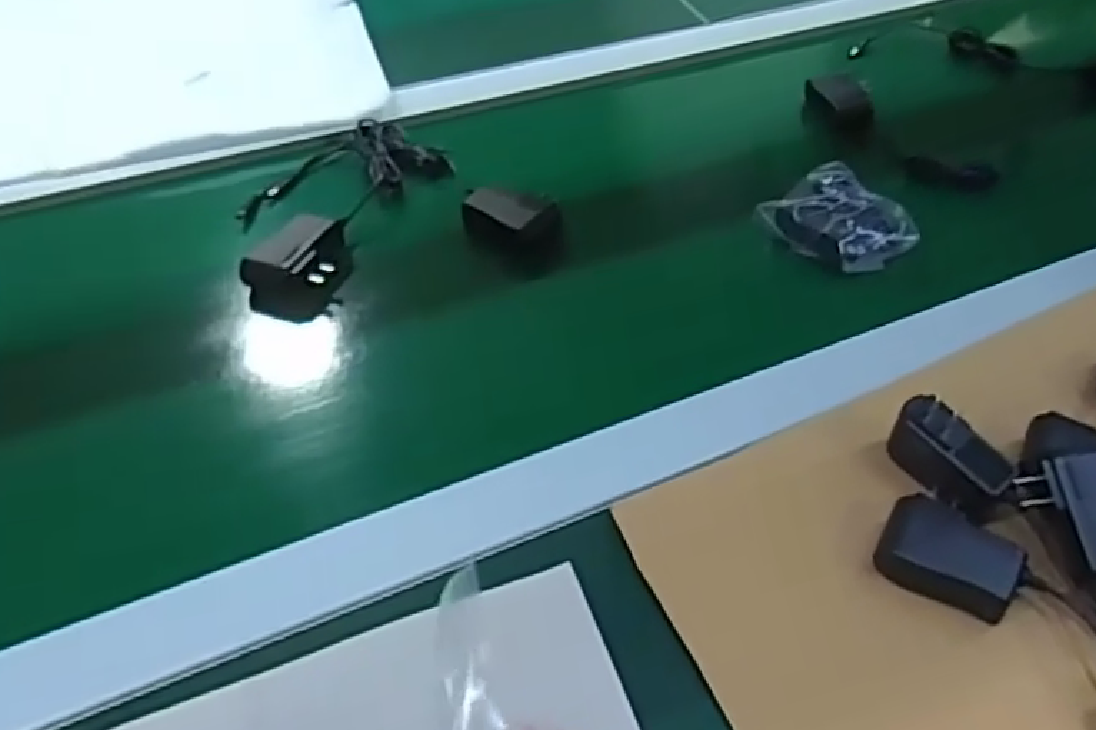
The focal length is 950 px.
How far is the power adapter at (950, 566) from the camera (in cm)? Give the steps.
Edges: (884, 527), (1018, 588)
True size ≈ 8.1 cm
Size in pixels = √((1018 − 884)² + (588 − 527)²) = 147 px
Distance from the camera = focal length × true size / size in pixels = 950 × 8.1 / 147 = 52.3 cm
